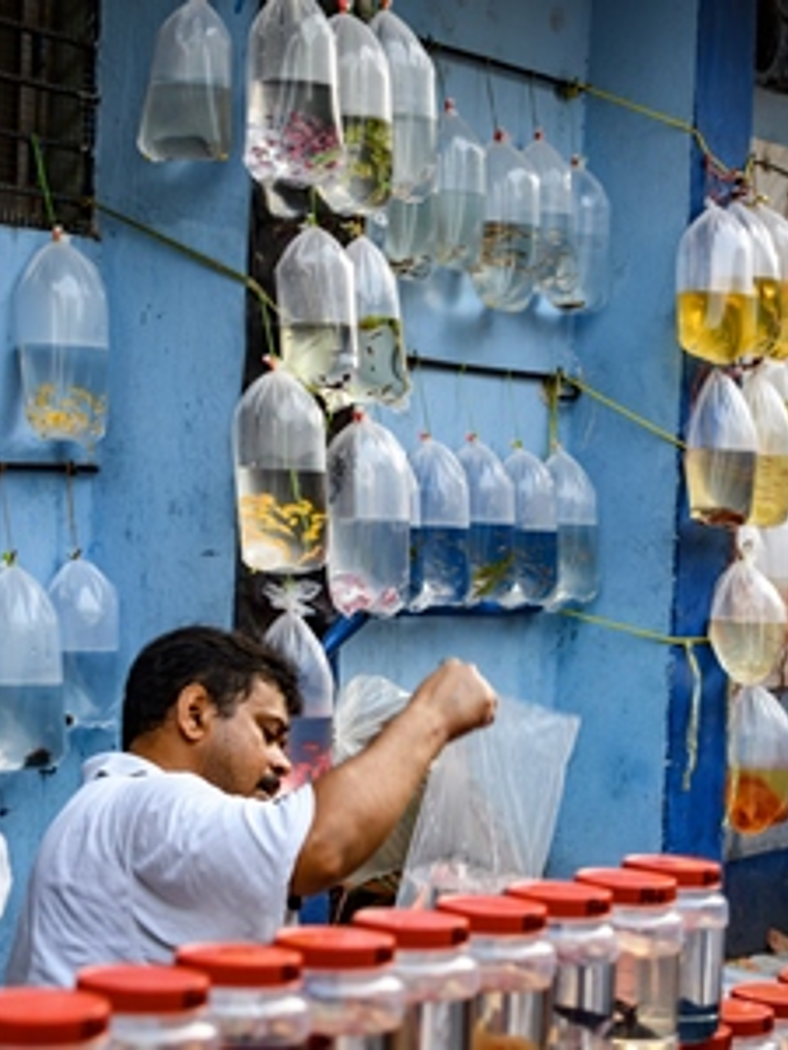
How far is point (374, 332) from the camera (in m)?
4.72
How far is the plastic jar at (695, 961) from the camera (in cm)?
252.7
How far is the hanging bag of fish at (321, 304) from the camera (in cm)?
451.2
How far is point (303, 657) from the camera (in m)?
4.55
